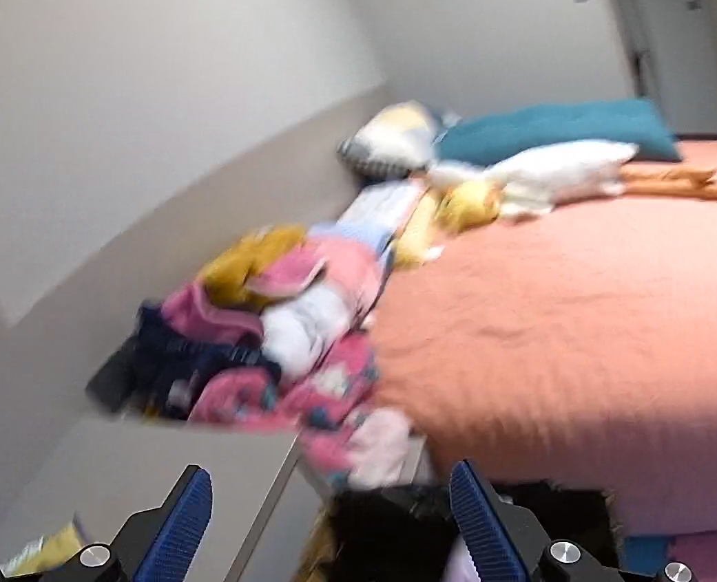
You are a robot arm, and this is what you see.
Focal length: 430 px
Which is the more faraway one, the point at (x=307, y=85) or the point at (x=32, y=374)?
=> the point at (x=307, y=85)
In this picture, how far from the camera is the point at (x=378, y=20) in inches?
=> ~92.6 inches
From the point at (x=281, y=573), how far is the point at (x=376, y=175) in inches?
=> ~65.8 inches
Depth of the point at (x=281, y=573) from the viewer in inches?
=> ~13.6 inches
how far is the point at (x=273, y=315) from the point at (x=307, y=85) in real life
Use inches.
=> ~47.1 inches
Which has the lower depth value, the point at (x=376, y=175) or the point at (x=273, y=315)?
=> the point at (x=273, y=315)
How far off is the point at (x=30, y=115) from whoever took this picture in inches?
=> ~23.0 inches
